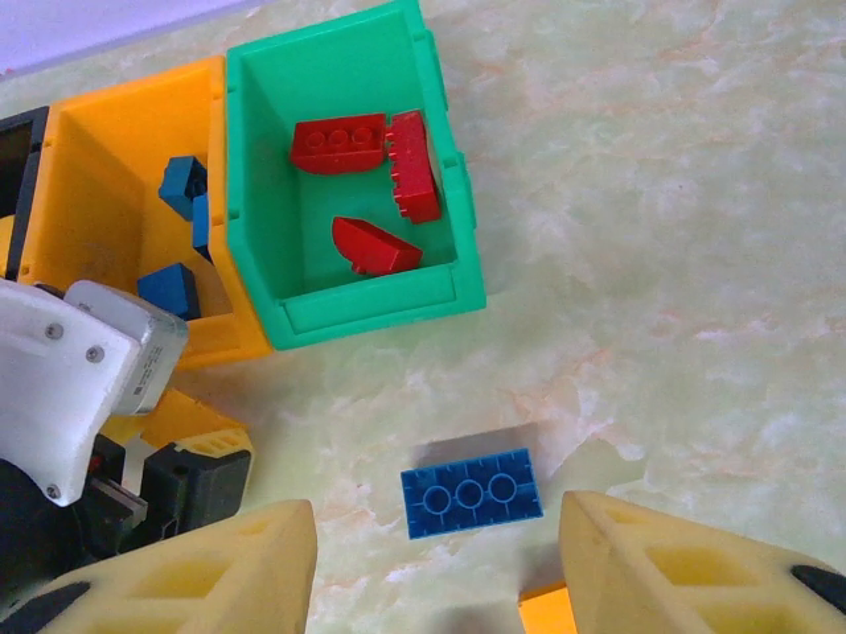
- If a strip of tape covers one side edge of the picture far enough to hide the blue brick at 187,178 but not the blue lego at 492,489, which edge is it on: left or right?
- Left.
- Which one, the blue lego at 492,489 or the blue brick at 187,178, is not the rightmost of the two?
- The blue brick.
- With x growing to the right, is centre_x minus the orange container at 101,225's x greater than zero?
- Yes.
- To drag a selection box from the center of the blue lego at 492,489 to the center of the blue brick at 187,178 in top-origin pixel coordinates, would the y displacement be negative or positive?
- Negative.
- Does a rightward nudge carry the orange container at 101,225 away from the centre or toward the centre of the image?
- Toward the centre.
